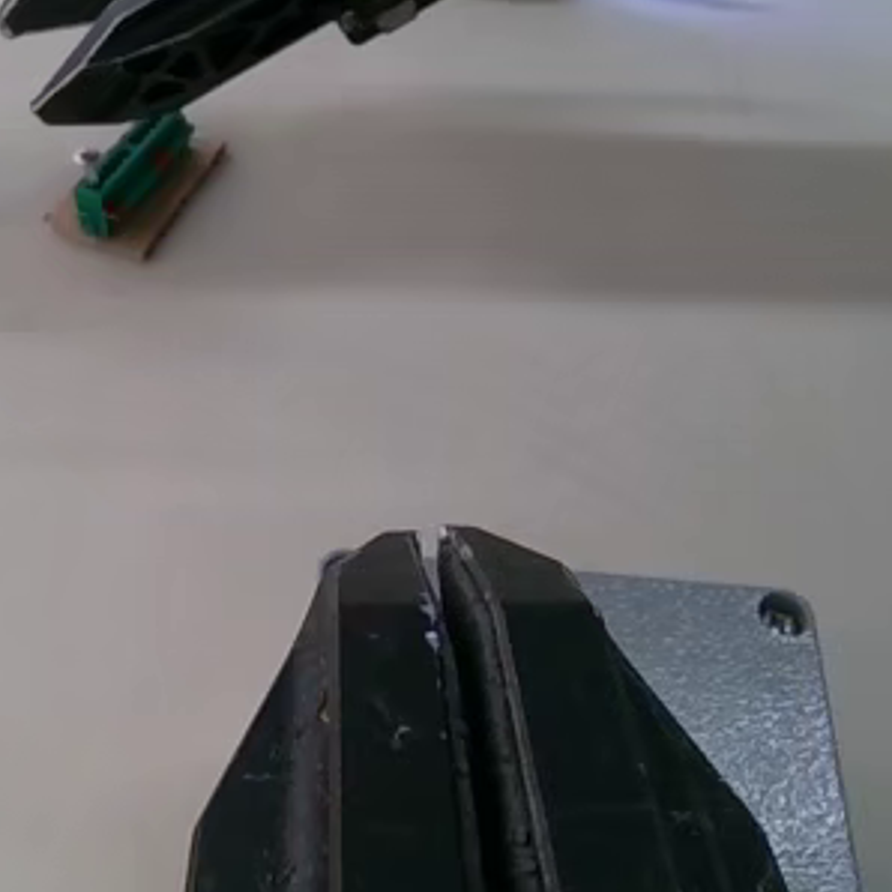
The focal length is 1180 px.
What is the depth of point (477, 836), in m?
0.066
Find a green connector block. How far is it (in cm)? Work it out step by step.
Location: (154, 148)
Endpoints: (80, 227), (183, 119)
Apparent span = √((183 − 80)² + (227 − 119)²) = 149 px
True span ≈ 4.1 cm
Depth = focal length × true span ÷ apparent span = 1180 × 4.1 ÷ 149 = 32.5 cm
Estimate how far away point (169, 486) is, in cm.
26.0
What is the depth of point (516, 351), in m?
0.285
